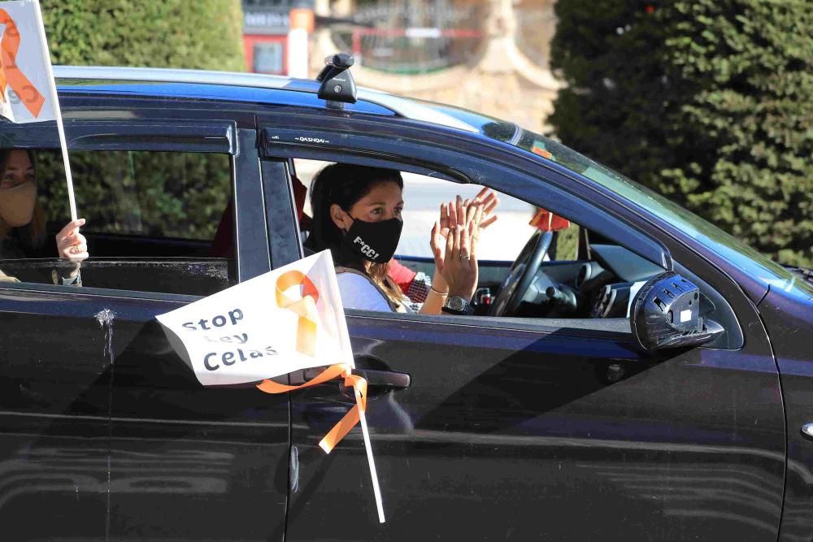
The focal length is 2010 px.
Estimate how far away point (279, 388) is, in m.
5.03
